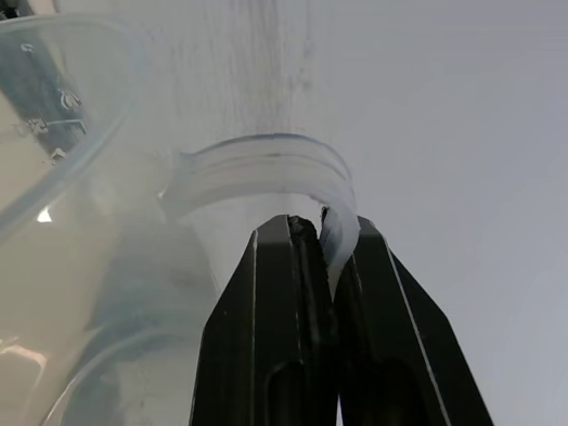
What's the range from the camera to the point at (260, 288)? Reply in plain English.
The point at (260, 288) sits about 0.067 m away.

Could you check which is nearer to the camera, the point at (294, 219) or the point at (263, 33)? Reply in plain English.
The point at (294, 219) sits closer.

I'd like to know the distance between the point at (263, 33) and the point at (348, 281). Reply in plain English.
About 0.458 m, straight-line.

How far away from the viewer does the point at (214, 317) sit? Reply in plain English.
Its depth is about 0.066 m.

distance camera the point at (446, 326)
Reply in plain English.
0.067 m, roughly.

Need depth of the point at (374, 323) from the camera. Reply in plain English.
0.064 m.

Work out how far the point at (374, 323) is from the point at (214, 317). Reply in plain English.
Around 0.024 m.

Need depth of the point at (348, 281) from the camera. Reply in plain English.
About 0.071 m.

